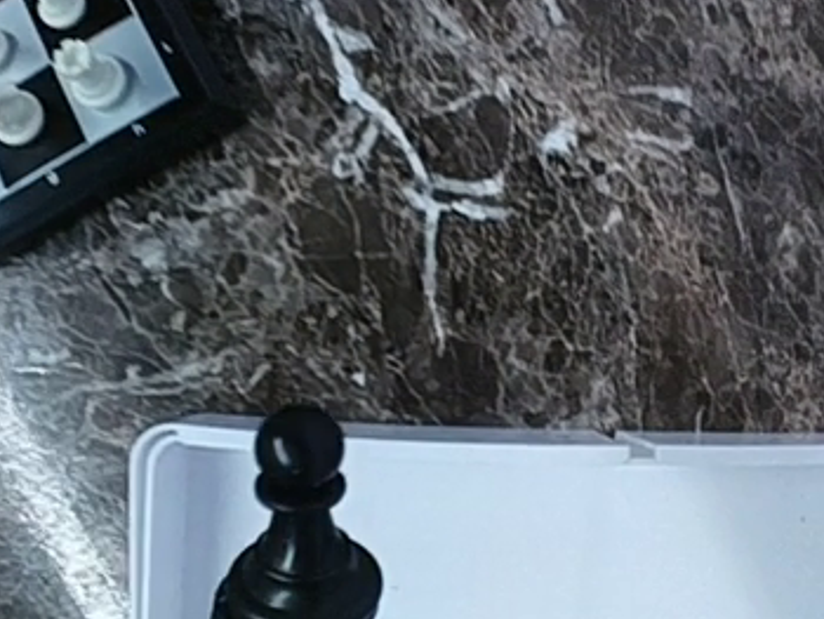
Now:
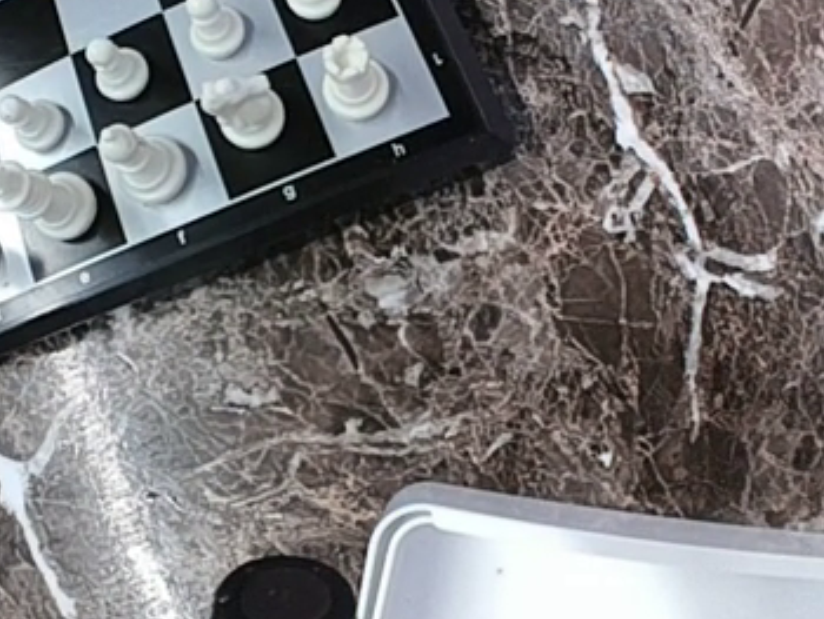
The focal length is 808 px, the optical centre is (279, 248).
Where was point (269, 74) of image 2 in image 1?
[29, 80]
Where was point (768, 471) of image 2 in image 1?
[520, 376]
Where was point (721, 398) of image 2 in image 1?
[462, 314]
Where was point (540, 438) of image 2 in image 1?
[296, 366]
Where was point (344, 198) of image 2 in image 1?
[98, 177]
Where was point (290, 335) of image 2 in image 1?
[74, 300]
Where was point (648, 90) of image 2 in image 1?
[368, 47]
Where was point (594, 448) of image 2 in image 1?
[346, 370]
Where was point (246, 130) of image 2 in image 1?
[9, 130]
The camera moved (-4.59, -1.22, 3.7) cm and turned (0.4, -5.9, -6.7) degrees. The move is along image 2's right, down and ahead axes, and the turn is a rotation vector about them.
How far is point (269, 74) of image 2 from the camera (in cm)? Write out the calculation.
In image 1: (29, 80)
Lens distortion: too large to triangulate
Depth ~ 22.4 cm
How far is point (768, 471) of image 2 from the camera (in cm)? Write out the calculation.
In image 1: (520, 376)
Lens distortion: too large to triangulate
Depth ~ 19.6 cm
